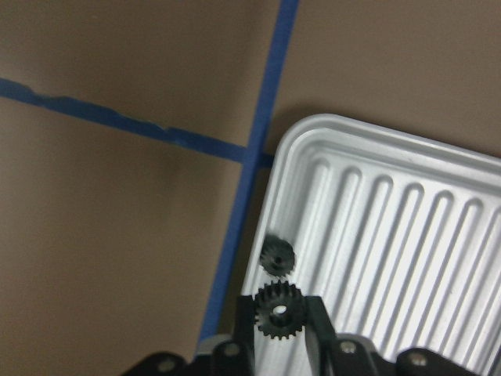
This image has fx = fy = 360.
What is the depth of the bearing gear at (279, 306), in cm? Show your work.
True span ≈ 2.0 cm
Edges: (277, 283), (283, 336)
Span in the image = √((283 - 277)² + (336 - 283)²) = 53 px
Distance = focal length × true span / span in the image = 360 × 2.0 / 53 = 13.6 cm
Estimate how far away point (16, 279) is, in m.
0.238
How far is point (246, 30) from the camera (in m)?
0.207
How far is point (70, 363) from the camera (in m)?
0.251
